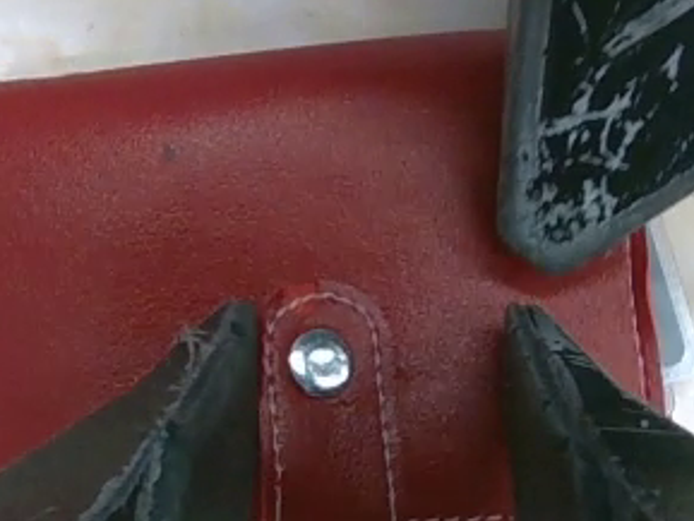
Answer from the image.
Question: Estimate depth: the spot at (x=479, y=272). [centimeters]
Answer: Approximately 15.1 cm

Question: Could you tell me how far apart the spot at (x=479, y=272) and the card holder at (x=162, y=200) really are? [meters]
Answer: Approximately 0.048 m

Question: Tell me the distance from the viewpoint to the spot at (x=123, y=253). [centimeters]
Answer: Approximately 15.3 cm

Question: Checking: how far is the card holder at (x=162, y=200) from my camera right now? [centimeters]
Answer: Approximately 15.4 cm

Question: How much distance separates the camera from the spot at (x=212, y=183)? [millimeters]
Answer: Approximately 154 mm

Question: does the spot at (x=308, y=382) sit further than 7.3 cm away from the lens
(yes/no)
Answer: Yes

